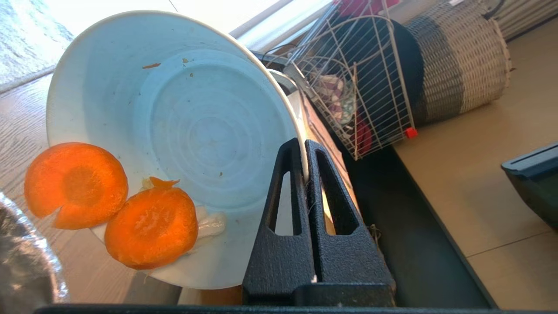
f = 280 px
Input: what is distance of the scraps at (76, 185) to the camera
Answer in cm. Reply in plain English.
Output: The estimated depth of the scraps at (76, 185) from the camera is 14.8 cm.
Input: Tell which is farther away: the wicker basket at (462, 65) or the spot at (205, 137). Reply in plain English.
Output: From the camera's viewpoint, the farther of the wicker basket at (462, 65) and the spot at (205, 137) is the wicker basket at (462, 65).
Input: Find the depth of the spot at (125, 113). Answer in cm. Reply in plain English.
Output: The spot at (125, 113) is at a depth of 16.6 cm.
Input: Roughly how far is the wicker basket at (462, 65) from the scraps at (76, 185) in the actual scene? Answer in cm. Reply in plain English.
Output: Straight-line distance, the wicker basket at (462, 65) to the scraps at (76, 185): 109.3 cm.
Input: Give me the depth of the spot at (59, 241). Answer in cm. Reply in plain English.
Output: The depth of the spot at (59, 241) is 53.1 cm.
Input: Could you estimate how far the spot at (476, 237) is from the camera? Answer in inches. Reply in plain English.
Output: In this image, the depth of the spot at (476, 237) is roughly 28.3 in.
